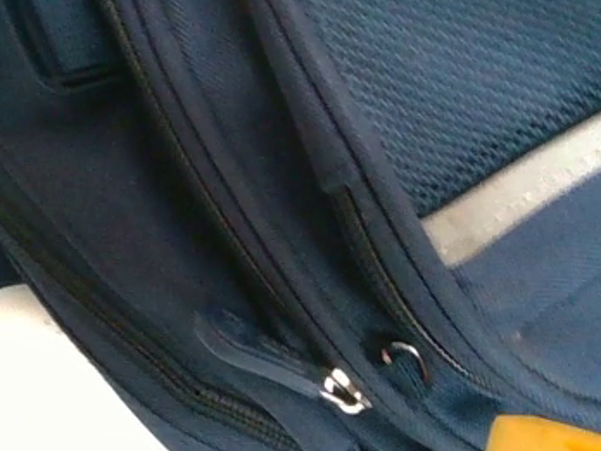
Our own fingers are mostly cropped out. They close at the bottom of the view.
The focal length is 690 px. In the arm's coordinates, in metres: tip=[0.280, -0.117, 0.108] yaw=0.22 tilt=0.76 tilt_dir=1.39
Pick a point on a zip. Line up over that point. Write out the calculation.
Zip: at (244, 417)
Where the gripper would land: (92, 402)
Offset right in the picture ~ 0.023 m
Offset up in the picture ~ 0.000 m
Picture right, in the arm's axes = (cos(yaw), sin(yaw)) = (cos(0.22), sin(0.22)) = (0.976, 0.218)
Picture up, in the arm's axes = (-sin(yaw), cos(yaw)) = (-0.218, 0.976)
Move = offset right * picture right + offset up * picture up = 0.023 * (0.976, 0.218) + 0.000 * (-0.218, 0.976) = (0.022, 0.005) m
Target = tip + move = (0.280, -0.117) + (0.022, 0.005) = (0.302, -0.112) m
Length of the move = sqrt(0.022**2 + 0.005**2) = 0.023 m
Lined up before the move (within 0.02 m)? 0.023 >= 0.02, so no
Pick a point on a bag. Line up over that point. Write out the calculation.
Bag: at (347, 94)
Where the gripper would land: (92, 402)
Offset right in the picture ~ 0.024 m
Offset up in the picture ~ 0.056 m
Picture right, in the arm's axes = (cos(yaw), sin(yaw)) = (cos(0.22), sin(0.22)) = (0.976, 0.218)
Picture up, in the arm's axes = (-sin(yaw), cos(yaw)) = (-0.218, 0.976)
Move = offset right * picture right + offset up * picture up = 0.024 * (0.976, 0.218) + 0.056 * (-0.218, 0.976) = (0.011, 0.060) m
Target = tip + move = (0.280, -0.117) + (0.011, 0.060) = (0.291, -0.057) m
Length of the move = sqrt(0.011**2 + 0.060**2) = 0.061 m
Lined up before the move (within 0.02 m)? 0.061 >= 0.02, so no
